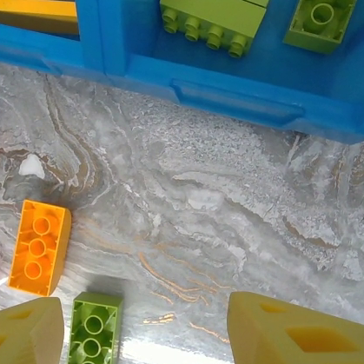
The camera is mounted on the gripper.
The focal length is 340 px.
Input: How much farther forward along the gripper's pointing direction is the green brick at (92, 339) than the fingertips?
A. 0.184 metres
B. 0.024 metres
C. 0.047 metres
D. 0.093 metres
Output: D
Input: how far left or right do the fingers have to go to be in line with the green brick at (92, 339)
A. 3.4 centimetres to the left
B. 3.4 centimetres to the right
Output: A
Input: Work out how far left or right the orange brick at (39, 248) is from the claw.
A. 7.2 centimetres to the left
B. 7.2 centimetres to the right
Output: A
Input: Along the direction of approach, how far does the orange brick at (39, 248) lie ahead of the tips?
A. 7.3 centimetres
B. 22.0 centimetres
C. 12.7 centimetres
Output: C
